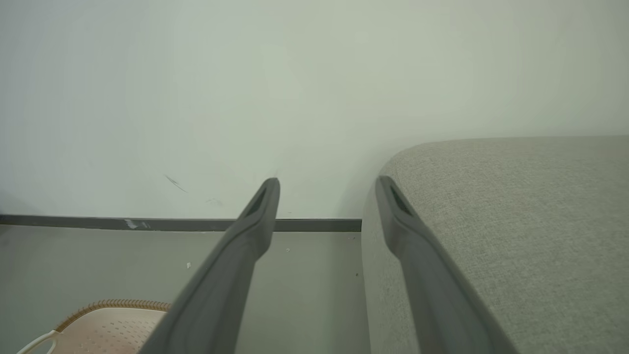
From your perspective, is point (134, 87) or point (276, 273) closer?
point (134, 87)

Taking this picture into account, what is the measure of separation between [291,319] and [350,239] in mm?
237

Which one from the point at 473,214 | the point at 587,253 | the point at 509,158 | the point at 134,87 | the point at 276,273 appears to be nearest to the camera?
the point at 587,253

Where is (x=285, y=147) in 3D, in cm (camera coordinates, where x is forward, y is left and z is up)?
(50.3, 6.1, 5.5)

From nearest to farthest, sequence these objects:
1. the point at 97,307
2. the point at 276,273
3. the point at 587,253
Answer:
1. the point at 587,253
2. the point at 97,307
3. the point at 276,273

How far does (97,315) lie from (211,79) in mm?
435

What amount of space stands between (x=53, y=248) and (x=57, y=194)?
0.519ft

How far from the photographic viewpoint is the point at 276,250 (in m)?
0.615

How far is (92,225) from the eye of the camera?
0.713m

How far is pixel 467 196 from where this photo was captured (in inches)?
9.20

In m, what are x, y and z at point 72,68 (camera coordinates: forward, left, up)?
(0.436, 0.461, 0.200)

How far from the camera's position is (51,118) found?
50.7cm

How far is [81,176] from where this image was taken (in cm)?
60.7

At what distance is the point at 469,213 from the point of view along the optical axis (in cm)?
21.8

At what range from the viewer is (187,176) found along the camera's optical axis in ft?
1.888

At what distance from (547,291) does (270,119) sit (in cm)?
43.5

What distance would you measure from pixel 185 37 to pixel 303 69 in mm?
199

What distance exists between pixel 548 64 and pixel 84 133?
0.897 metres

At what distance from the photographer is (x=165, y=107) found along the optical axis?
472 millimetres

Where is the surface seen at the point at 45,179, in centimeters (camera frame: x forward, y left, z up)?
(62.3, 73.6, -1.6)

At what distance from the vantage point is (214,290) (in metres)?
0.063

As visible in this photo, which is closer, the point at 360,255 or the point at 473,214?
the point at 473,214

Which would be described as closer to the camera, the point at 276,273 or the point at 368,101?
the point at 368,101
